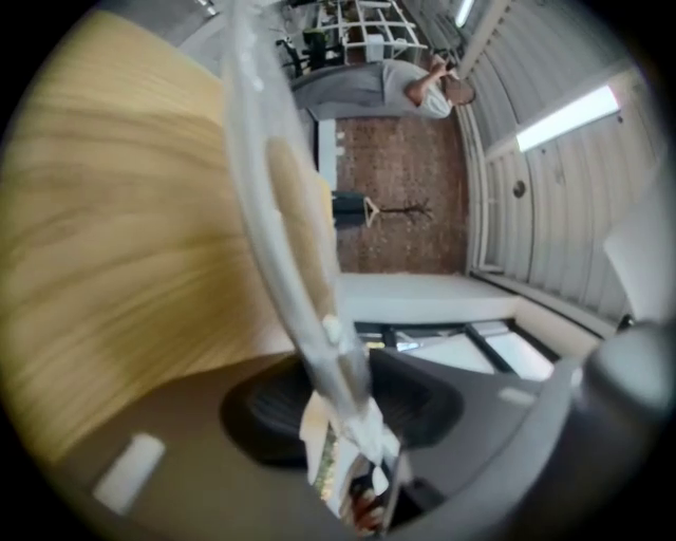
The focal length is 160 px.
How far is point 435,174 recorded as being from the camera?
2110 millimetres

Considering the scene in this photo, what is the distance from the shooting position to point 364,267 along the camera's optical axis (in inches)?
101.93

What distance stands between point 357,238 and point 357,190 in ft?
2.533

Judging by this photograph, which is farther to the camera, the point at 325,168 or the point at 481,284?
the point at 325,168

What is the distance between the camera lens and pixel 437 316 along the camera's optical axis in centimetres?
140.3

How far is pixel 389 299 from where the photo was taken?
1.448 meters

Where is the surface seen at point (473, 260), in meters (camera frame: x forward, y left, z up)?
(2.029, -2.089, 0.166)

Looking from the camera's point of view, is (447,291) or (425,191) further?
(425,191)

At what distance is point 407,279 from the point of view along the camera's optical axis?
2171 millimetres

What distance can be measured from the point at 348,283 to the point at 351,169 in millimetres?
1836

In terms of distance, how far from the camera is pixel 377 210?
2.084m

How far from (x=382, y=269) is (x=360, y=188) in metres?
1.370

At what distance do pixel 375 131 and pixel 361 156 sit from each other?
539 mm

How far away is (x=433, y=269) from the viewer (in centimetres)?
242.3

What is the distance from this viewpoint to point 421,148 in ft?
6.700

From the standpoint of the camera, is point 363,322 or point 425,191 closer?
point 363,322

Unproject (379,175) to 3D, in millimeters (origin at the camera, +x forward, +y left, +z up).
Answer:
(2264, -643, 1521)

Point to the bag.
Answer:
(317, 316)
